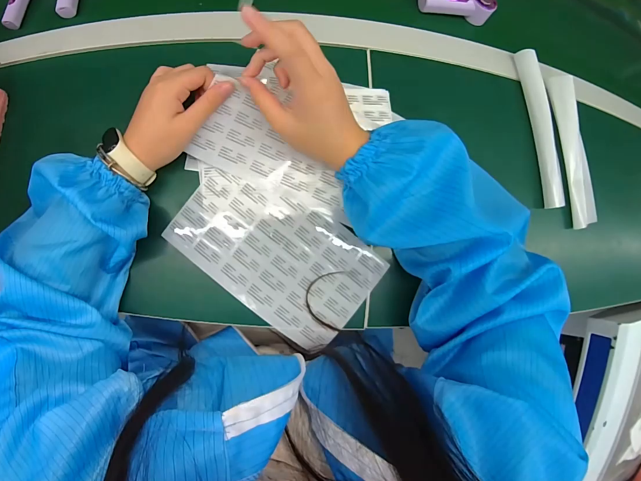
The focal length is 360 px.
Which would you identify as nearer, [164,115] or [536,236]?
[164,115]

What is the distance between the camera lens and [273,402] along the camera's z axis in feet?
0.65

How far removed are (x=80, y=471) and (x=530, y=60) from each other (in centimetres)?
57.6

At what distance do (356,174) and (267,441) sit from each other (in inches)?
8.30

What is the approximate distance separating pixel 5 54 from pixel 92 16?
0.13 meters

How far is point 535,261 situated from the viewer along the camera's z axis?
0.996 feet

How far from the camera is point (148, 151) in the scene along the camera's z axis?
0.898ft

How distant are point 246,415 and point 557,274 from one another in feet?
0.90

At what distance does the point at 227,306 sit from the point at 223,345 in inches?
2.34

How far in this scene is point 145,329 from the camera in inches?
18.51

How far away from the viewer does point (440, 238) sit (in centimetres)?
28.8

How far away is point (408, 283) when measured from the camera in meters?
0.36

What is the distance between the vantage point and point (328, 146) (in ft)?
0.92

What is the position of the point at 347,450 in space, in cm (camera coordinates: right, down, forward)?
(2.2, 12.8, 19.3)

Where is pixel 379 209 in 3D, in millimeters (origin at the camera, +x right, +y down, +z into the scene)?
(48, -25, 287)

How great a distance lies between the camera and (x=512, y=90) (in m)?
0.38

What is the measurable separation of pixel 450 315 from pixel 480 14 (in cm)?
35.3

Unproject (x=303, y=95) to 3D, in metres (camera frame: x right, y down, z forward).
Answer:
(-0.010, -0.104, 0.245)

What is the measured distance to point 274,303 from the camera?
34.3cm
